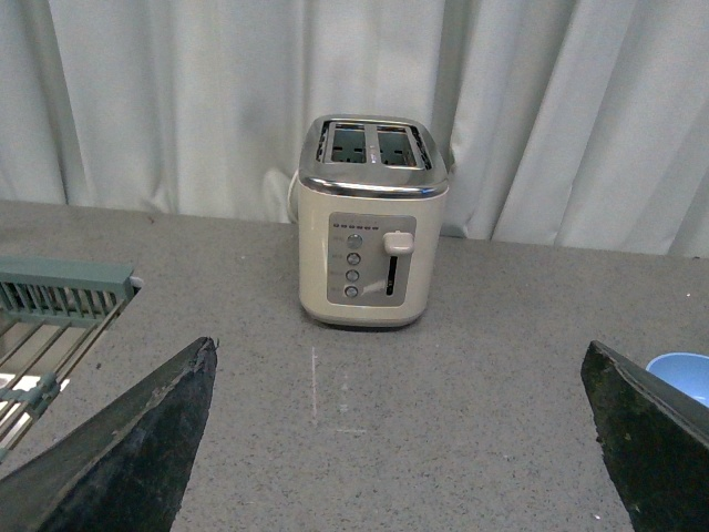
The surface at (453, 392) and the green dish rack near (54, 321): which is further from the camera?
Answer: The green dish rack near (54, 321).
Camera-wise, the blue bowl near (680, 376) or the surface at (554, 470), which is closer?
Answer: The surface at (554, 470).
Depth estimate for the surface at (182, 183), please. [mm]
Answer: 710 millimetres.
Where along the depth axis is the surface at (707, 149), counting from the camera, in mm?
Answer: 610 millimetres.
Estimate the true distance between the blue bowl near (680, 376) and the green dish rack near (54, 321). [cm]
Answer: 75 centimetres.
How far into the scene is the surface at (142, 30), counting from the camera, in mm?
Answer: 597 millimetres.
